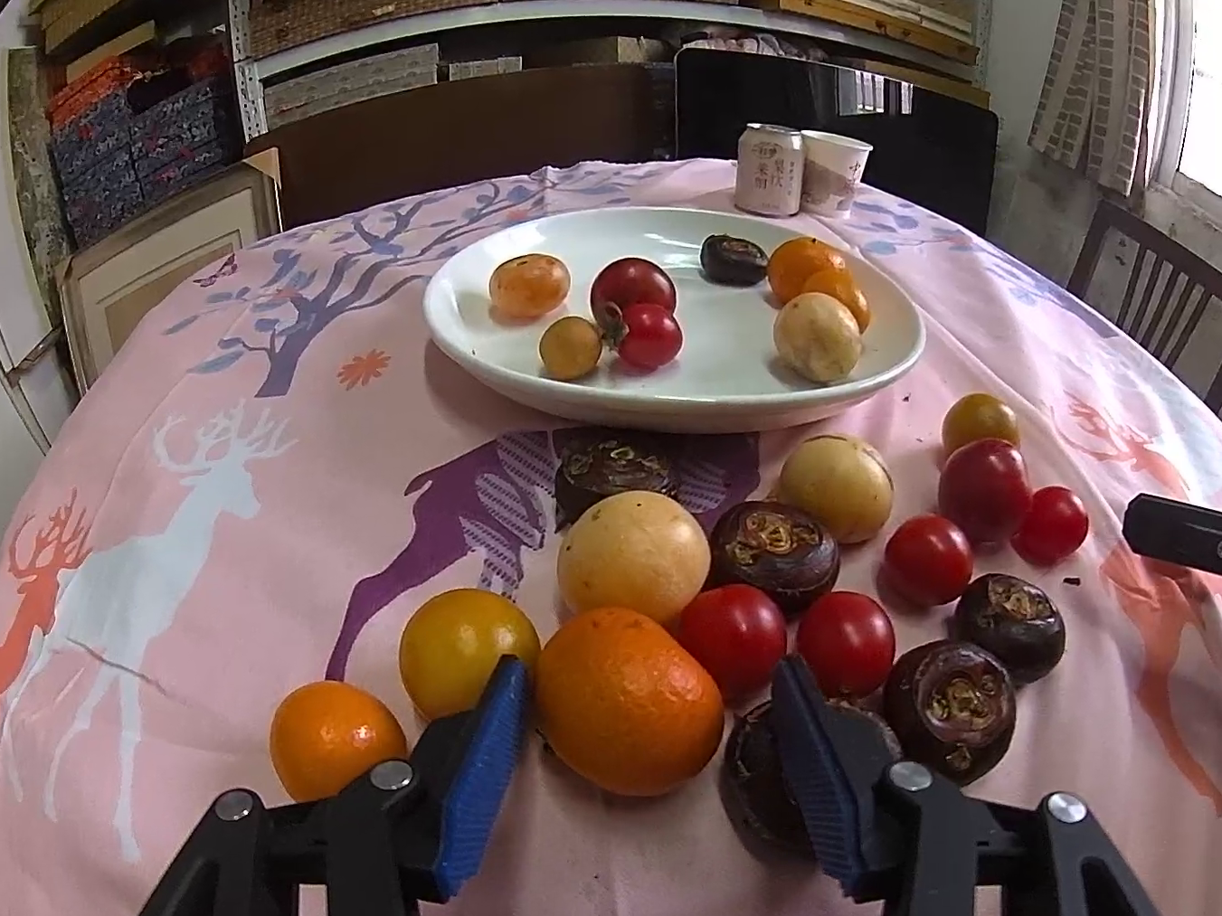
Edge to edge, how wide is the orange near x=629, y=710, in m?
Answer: 0.044 m
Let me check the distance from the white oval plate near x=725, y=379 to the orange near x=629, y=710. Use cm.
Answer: 17.7 cm
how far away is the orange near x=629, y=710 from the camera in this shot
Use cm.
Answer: 10.8 cm
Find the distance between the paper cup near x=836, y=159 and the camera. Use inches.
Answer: 16.8 in
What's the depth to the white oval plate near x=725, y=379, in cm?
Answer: 24.5 cm
